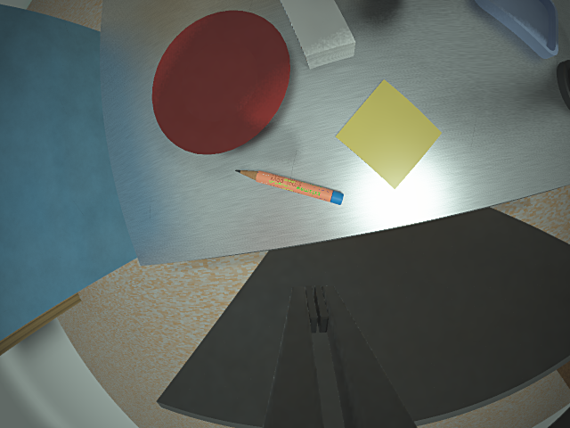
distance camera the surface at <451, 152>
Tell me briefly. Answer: From the lens, the surface at <451, 152> is about 23.5 centimeters away.
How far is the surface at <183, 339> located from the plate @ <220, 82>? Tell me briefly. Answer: Measured point to point, the surface at <183, 339> and the plate @ <220, 82> are 188.7 centimeters apart.
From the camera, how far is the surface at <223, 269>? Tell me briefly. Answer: Measured from the camera, the surface at <223, 269> is 133.2 centimeters away.
